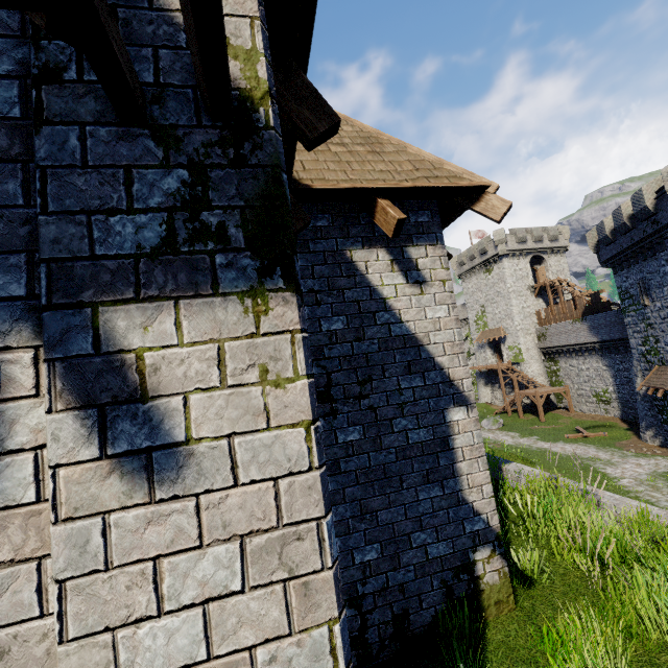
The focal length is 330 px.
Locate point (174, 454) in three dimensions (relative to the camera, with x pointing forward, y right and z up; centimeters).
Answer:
(124, -59, -45)

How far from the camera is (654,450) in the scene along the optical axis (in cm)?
2336

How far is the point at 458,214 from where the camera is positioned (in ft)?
17.9

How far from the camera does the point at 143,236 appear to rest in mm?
1322

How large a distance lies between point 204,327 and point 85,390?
0.46m

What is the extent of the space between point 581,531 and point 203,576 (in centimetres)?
768

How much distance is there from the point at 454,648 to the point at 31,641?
4.56m

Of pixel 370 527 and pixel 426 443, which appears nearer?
pixel 370 527

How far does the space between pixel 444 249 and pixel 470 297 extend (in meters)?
49.7

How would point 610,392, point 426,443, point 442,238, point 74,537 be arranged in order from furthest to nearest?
1. point 610,392
2. point 442,238
3. point 426,443
4. point 74,537

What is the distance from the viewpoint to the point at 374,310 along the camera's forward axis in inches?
187

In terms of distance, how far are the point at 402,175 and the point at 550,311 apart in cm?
4745

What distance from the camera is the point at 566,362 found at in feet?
125

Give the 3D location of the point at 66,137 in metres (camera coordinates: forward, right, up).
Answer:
(1.31, -1.05, 0.77)

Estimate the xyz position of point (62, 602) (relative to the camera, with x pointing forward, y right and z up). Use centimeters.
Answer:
(111, -90, -89)

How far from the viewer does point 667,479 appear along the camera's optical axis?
61.7 feet

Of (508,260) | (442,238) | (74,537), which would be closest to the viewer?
(74,537)

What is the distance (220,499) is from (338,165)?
4.64 m

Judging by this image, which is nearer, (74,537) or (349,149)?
(74,537)

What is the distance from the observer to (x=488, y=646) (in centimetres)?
407

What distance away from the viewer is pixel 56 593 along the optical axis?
3.63 ft

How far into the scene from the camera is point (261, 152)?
1474mm

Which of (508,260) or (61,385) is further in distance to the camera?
(508,260)
